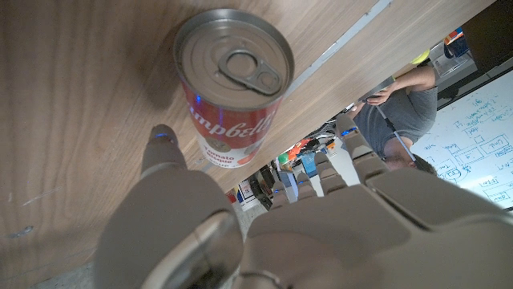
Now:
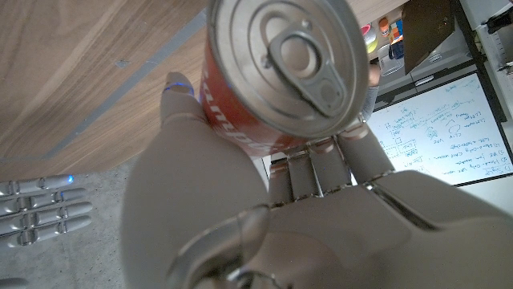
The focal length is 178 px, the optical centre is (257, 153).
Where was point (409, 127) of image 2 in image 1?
[491, 120]
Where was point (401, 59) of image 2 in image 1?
[466, 55]
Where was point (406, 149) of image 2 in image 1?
[495, 148]
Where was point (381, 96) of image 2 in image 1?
[440, 93]
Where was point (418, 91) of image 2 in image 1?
[491, 76]
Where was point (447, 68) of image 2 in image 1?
out of view
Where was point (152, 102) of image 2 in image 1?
[218, 175]
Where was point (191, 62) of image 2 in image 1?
hidden
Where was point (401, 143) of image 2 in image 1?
[485, 141]
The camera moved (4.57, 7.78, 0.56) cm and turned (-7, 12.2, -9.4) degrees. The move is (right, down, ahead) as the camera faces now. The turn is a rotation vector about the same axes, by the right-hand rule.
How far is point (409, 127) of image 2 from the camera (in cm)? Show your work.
In image 1: (491, 120)
Lens distortion: small
Corrected for the turn = (491, 120) rotated by (7, -12.2, 9.4) degrees = (415, 135)
Disparity in y = 135 − 127 = 8 px, too small to triangulate
Depth ≈ 159.3 cm
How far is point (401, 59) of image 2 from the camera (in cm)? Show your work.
In image 1: (466, 55)
Lens distortion: small, but non-square pixels can throw off triangulation
Depth ≈ 87.4 cm
